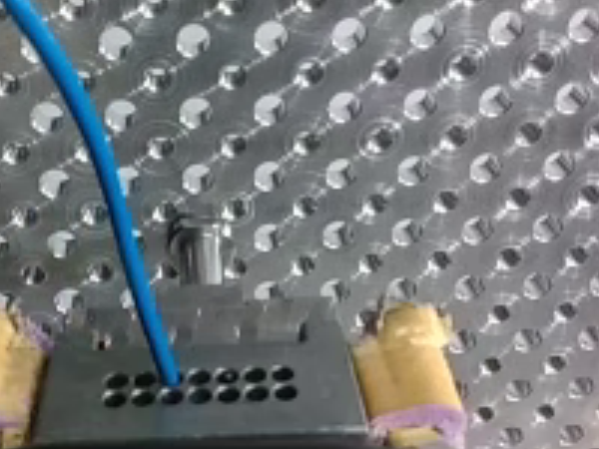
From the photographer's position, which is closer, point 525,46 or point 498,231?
point 525,46

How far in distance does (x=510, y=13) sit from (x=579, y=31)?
20 millimetres

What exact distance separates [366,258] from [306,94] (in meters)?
0.058

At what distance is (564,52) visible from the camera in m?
0.244

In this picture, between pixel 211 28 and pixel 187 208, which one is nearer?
pixel 211 28

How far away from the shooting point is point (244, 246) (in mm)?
262

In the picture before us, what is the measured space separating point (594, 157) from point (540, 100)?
2.5cm

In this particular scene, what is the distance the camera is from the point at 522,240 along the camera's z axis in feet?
0.893

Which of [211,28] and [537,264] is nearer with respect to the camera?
[211,28]

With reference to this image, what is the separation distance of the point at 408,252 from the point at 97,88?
0.102m

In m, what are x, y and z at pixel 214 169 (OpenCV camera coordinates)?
(-0.023, -0.015, 0.248)

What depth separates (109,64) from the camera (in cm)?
22.9

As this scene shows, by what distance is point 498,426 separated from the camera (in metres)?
0.308

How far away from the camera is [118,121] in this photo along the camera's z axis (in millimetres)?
238

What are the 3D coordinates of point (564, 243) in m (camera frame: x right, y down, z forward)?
(0.076, 0.006, 0.274)

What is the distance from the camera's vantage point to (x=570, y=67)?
0.809 feet

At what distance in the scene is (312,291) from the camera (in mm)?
273

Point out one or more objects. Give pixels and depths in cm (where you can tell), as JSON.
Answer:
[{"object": "grey connector", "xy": [256, 351]}, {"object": "blue cable", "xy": [61, 79]}, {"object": "small pin", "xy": [196, 243], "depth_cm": 24.7}]
